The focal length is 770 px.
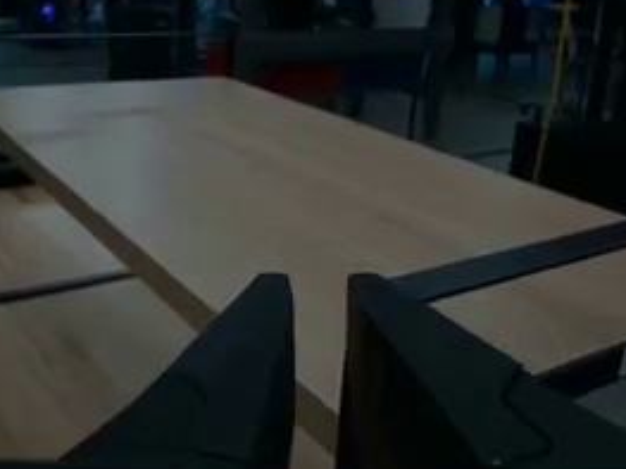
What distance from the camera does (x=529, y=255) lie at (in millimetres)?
263

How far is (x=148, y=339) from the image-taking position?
1.586 feet

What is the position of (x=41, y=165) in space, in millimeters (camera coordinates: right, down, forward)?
(-115, -29, 317)

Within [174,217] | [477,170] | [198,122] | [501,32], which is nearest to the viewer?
[174,217]

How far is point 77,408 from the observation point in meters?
0.407

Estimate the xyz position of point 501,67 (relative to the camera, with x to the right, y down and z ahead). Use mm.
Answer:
(973, -873, 4052)

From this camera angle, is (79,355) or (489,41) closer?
(79,355)

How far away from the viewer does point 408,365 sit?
7.8 centimetres

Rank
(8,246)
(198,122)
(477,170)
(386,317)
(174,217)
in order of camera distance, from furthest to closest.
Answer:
(8,246), (198,122), (477,170), (174,217), (386,317)

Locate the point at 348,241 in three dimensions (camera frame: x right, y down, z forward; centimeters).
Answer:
(1.2, 0.2, 26.5)

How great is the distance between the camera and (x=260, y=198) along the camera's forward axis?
299 mm

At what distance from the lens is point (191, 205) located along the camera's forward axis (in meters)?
0.285

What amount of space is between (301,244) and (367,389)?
167mm

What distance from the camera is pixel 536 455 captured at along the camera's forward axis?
61mm

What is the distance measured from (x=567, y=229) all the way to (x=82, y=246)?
1.377ft

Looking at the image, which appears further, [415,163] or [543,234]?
[415,163]

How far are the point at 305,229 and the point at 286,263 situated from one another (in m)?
0.032

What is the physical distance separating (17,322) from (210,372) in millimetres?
454

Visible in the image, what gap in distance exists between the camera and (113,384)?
432 mm

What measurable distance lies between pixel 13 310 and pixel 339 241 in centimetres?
31.7

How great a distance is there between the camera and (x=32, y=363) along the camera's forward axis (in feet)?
1.458

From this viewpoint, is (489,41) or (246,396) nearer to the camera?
(246,396)

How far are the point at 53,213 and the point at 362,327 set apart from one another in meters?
0.625
